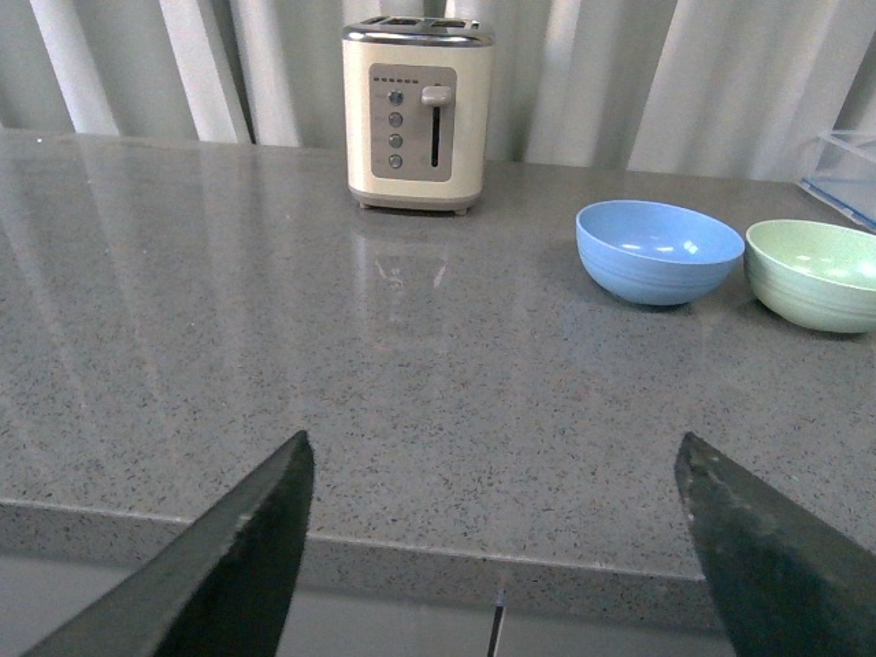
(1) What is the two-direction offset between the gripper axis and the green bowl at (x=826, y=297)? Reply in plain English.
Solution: Go 271 millimeters right and 101 millimeters down.
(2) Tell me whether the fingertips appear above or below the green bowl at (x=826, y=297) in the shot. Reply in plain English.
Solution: In the shot, the fingertips are below the green bowl at (x=826, y=297).
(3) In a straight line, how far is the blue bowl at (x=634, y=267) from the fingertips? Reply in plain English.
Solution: It measures 343 millimeters.
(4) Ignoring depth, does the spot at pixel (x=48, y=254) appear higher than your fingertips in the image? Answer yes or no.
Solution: Yes.
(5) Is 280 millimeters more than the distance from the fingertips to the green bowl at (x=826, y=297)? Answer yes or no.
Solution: no
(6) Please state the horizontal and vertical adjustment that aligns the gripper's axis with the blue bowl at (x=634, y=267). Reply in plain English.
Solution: Move the gripper 138 millimeters right and 89 millimeters down.
